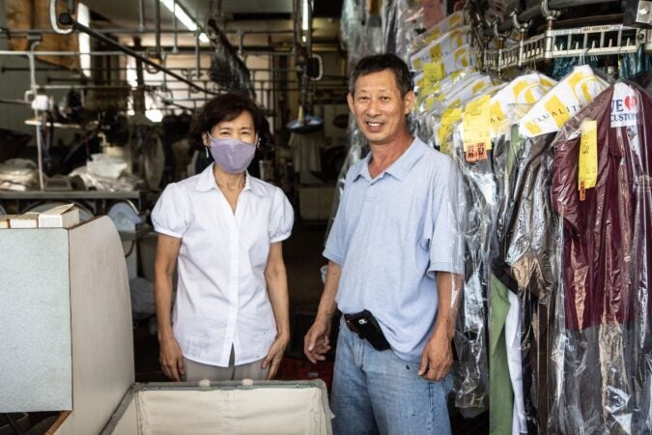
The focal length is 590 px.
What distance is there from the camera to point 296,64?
239 inches

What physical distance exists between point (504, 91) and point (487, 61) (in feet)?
1.84

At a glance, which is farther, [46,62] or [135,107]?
[46,62]

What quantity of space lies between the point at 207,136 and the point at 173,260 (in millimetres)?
455

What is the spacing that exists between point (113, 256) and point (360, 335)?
0.78 m

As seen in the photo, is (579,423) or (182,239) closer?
(579,423)

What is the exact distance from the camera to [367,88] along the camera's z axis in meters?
1.83

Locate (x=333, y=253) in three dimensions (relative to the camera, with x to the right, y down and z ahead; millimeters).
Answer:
(28, 130, 2127)

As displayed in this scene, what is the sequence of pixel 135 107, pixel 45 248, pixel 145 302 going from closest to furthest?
pixel 45 248 < pixel 145 302 < pixel 135 107

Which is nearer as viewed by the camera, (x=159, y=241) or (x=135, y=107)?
(x=159, y=241)

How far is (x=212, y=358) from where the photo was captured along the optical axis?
2029 mm

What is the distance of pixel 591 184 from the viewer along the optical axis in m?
1.47

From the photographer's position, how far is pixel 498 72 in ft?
7.39

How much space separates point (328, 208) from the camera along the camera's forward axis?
996 cm

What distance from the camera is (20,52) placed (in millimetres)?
4441

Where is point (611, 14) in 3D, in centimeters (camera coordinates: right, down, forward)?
(82, -58, 169)

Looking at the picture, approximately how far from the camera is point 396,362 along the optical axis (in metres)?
1.80

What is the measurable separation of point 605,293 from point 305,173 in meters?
8.76

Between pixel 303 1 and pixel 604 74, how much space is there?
2.66 meters

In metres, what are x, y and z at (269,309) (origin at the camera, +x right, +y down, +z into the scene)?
(-0.20, 0.33, 2.14)

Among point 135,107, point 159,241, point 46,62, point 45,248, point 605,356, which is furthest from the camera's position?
point 46,62

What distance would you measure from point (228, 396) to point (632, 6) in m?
1.45

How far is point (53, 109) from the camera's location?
7.37 metres
